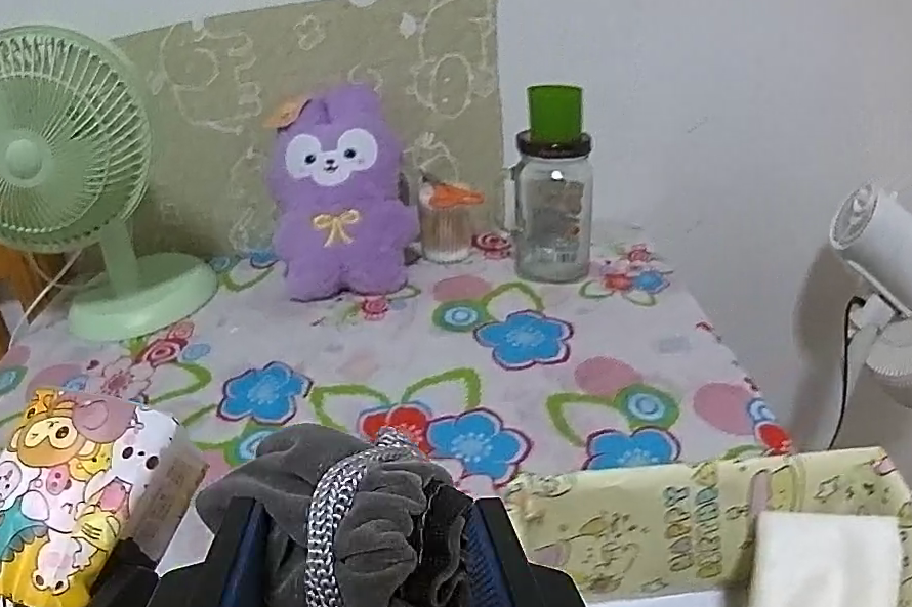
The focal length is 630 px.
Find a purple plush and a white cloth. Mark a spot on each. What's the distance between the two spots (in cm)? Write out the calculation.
Purple plush: at (344, 230), depth: about 59.5 cm
White cloth: at (822, 601), depth: about 20.3 cm
Difference in the image plane: about 31.2 cm
Depth difference = 59.5 - 20.3 = 39.2 cm
Total distance = sqrt(difference in the image plane^2 + depth difference^2) = sqrt(31.2^2 + 39.2^2) = 50.1 cm
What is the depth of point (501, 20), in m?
0.597
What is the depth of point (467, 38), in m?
0.611
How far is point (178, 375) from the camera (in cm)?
54.2
